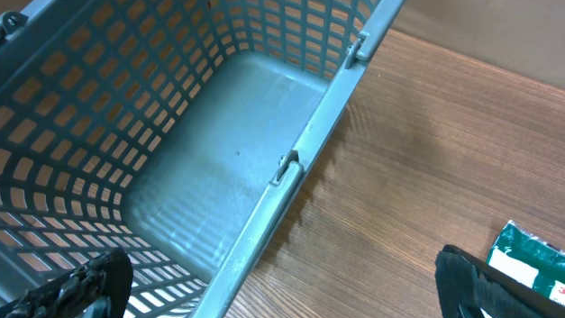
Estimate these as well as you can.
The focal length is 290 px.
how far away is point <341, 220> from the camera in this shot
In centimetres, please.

43.9 cm

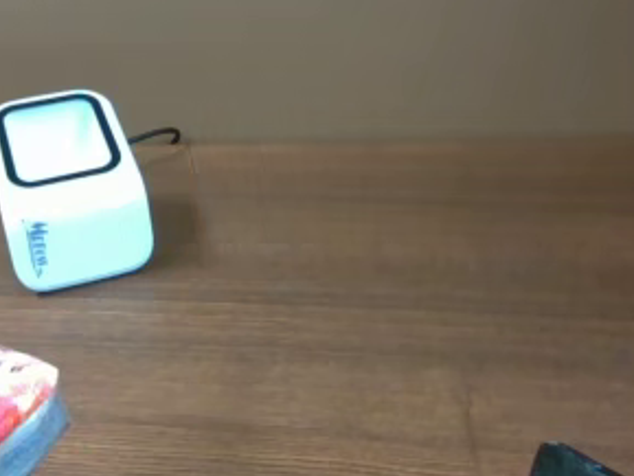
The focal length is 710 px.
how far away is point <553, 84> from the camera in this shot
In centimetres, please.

60.3 cm

